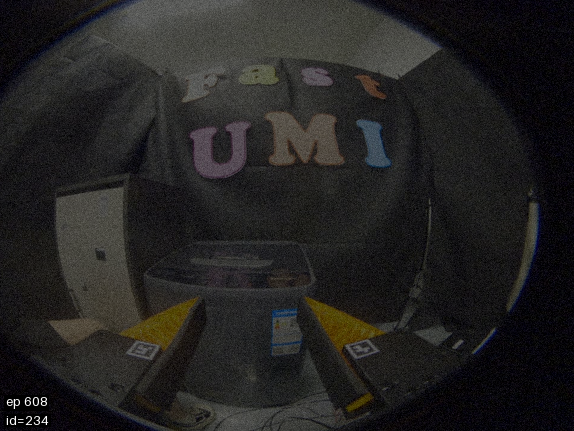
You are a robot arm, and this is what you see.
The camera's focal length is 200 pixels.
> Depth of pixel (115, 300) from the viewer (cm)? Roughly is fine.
28 cm
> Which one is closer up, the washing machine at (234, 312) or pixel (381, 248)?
the washing machine at (234, 312)
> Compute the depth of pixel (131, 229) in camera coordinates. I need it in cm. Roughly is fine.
30 cm
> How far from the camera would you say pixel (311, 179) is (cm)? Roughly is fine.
80 cm
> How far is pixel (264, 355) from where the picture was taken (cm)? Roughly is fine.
31 cm
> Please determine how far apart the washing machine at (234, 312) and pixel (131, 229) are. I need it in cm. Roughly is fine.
27 cm
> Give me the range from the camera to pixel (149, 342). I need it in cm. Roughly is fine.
6 cm
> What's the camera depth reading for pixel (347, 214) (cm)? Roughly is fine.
81 cm
